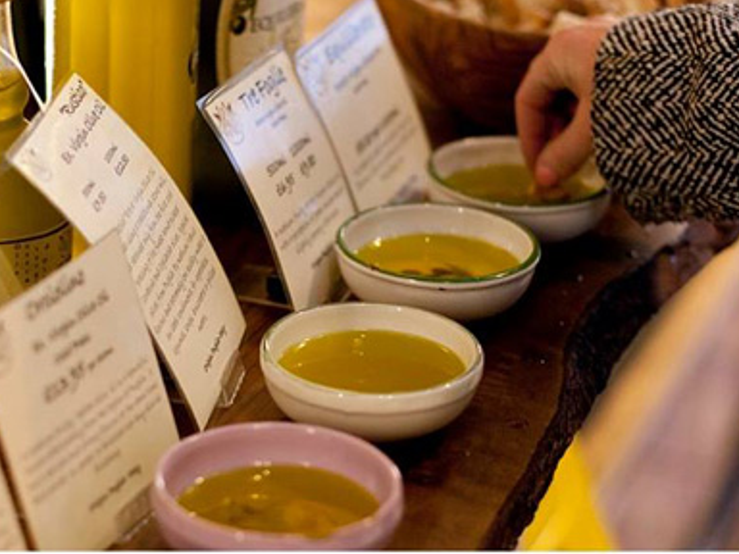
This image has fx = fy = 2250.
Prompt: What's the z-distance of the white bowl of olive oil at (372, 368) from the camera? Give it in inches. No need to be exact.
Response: The camera is 42 in from the white bowl of olive oil at (372, 368).

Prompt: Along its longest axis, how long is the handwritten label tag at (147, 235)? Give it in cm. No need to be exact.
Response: 15 cm end to end.

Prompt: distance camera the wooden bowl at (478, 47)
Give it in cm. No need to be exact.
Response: 141 cm, roughly.

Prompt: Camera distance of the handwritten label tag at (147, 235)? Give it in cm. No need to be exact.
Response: 103 cm or so.

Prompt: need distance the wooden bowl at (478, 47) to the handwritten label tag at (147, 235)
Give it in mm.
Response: It comes to 419 mm.

